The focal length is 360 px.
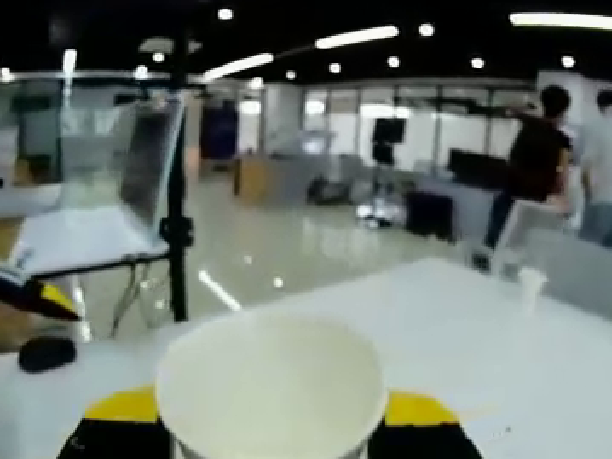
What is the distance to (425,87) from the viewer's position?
523.6 centimetres

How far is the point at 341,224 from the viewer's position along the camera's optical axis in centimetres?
486.3

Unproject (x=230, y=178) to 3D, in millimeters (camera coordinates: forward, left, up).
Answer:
(5609, 1177, 814)

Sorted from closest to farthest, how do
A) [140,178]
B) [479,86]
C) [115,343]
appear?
[115,343], [140,178], [479,86]

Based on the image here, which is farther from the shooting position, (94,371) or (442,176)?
(442,176)

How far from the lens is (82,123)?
187.68 inches

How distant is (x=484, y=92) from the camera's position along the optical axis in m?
4.916

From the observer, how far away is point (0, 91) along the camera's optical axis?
4139 millimetres

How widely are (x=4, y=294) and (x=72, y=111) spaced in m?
5.855

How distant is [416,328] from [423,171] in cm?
490.6

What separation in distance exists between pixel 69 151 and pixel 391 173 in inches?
198.93

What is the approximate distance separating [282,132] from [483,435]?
212.37 inches

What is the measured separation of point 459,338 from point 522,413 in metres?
0.233

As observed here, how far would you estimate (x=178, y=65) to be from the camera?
60.3 centimetres

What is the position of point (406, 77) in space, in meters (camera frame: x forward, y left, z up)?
(5.306, -1.658, 2.415)

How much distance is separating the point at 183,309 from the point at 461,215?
3926 mm

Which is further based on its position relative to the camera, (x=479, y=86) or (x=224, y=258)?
(x=479, y=86)

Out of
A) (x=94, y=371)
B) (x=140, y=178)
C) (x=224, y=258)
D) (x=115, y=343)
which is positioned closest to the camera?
(x=94, y=371)

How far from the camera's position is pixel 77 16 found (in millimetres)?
508

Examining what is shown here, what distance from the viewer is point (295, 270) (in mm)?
3208

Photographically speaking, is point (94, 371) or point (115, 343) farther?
point (115, 343)

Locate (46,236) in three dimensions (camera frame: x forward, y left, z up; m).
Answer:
(0.546, 0.477, -0.012)

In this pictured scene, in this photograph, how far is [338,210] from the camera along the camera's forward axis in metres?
5.580
